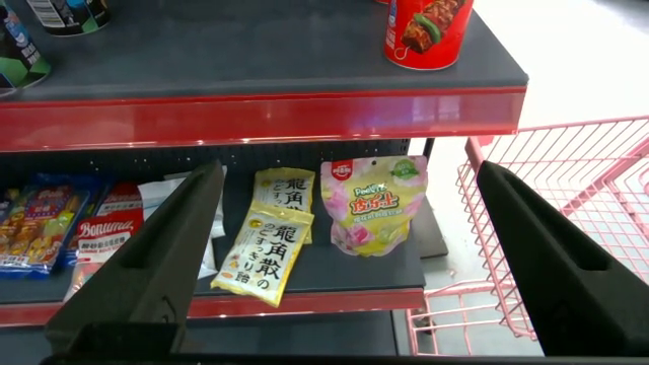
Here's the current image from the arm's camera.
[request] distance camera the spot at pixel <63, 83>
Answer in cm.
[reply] 27.7 centimetres
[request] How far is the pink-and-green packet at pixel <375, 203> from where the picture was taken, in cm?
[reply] 56.8 centimetres
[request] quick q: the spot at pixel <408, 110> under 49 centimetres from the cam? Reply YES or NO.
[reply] YES
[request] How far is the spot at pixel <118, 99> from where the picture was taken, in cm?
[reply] 26.3 centimetres
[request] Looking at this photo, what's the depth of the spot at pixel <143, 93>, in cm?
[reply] 26.5 centimetres
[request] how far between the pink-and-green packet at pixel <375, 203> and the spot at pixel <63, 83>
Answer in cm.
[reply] 44.1 centimetres
